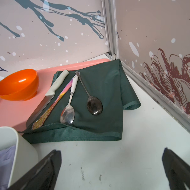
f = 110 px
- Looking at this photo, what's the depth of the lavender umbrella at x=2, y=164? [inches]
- around 6.9 inches
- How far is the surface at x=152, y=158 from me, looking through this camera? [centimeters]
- around 18.3 centimeters
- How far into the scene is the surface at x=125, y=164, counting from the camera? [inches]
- around 7.5 inches
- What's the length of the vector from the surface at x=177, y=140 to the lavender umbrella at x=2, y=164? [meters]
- around 0.293 meters
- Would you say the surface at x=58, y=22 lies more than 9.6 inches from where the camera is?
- yes
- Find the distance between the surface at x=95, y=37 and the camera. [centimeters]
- around 49.7 centimeters
